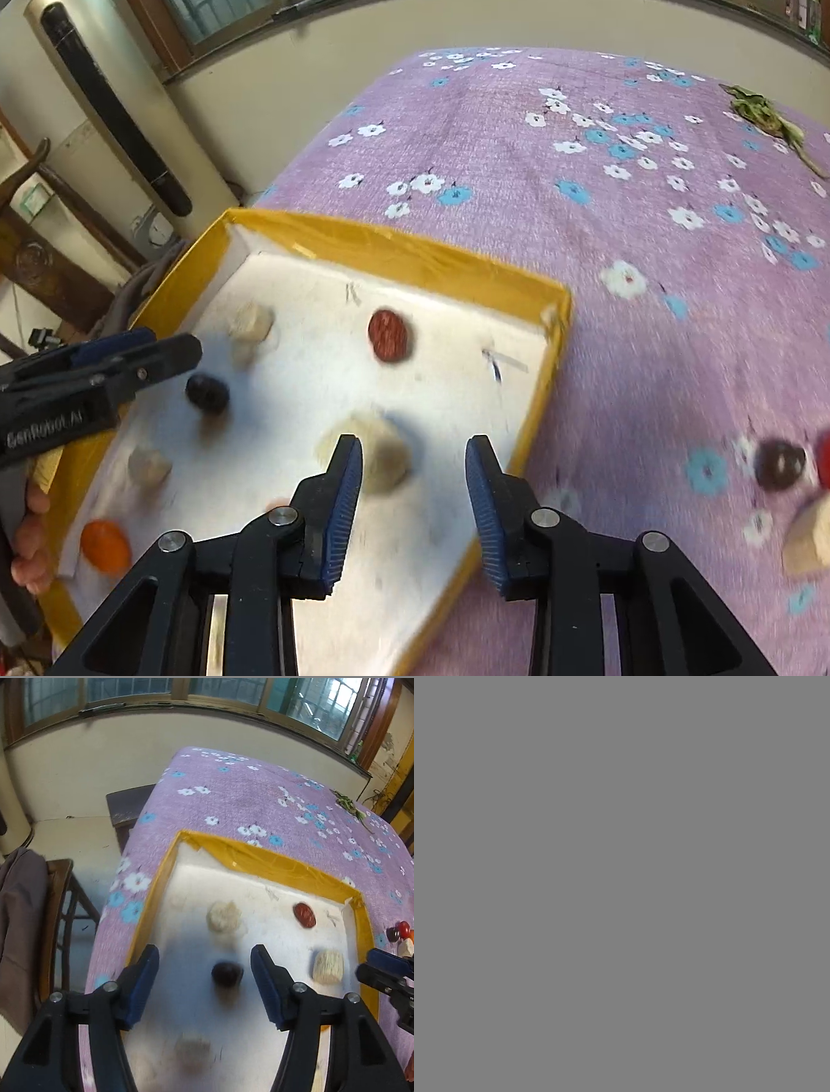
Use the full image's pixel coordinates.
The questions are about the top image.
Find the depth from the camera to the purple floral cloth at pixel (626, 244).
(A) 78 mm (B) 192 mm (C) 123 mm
B
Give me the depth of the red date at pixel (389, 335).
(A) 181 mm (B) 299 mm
A
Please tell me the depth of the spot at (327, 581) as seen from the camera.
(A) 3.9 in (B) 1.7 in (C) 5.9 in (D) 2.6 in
D
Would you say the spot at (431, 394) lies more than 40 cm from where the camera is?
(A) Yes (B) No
B
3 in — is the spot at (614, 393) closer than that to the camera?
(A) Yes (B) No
B
